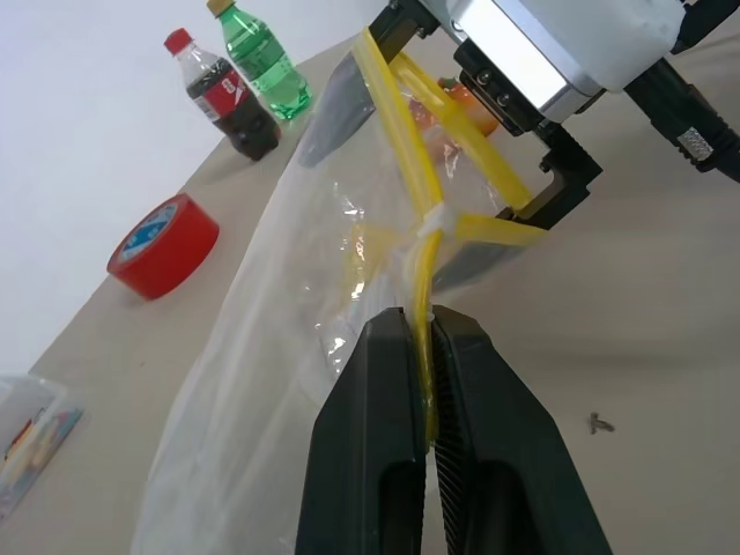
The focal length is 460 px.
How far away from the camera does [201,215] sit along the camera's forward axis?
0.488 meters

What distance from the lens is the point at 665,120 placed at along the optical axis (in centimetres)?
11.4

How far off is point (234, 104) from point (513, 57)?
0.499 metres

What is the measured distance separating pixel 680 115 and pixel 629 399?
8.7 cm

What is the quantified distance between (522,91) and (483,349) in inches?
2.85

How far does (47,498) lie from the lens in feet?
1.088

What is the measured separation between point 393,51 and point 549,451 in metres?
0.150

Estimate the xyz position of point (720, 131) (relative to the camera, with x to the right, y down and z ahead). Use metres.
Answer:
(0.089, -0.038, 0.115)

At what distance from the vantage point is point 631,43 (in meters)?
0.095

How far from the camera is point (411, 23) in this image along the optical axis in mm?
159

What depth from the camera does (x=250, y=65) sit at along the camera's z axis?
0.568 metres

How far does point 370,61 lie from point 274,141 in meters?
0.480

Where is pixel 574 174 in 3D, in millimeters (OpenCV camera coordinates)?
(68, -36, 151)

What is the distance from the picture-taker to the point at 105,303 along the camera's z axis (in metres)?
0.563

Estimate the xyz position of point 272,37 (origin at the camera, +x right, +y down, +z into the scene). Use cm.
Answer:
(-12.4, -30.8, 57.2)

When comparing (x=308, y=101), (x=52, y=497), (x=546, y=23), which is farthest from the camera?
(x=308, y=101)

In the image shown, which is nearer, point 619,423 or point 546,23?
point 546,23

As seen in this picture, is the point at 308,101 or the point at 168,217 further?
the point at 308,101

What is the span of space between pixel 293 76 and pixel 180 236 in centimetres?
28.1

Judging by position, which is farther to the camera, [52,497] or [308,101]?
[308,101]

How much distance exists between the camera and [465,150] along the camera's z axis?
0.162m

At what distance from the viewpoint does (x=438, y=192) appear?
96 millimetres

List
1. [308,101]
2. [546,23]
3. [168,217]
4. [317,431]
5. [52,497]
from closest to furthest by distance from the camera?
[317,431], [546,23], [52,497], [168,217], [308,101]
